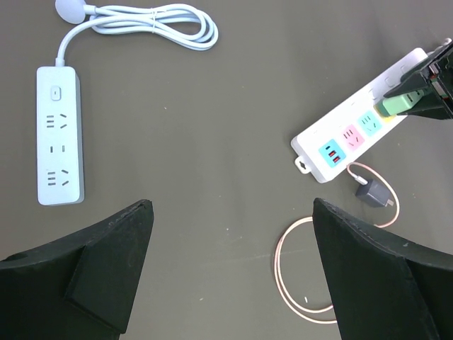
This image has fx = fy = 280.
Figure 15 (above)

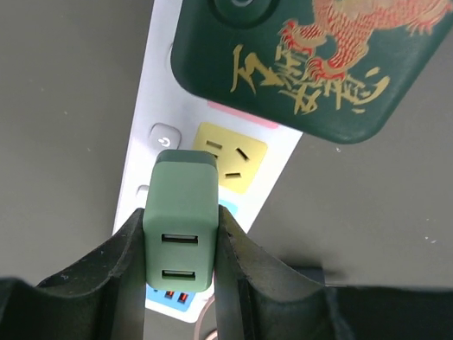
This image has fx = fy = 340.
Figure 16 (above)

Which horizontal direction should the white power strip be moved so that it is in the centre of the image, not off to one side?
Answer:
Right
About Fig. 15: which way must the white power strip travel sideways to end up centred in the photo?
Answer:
Left
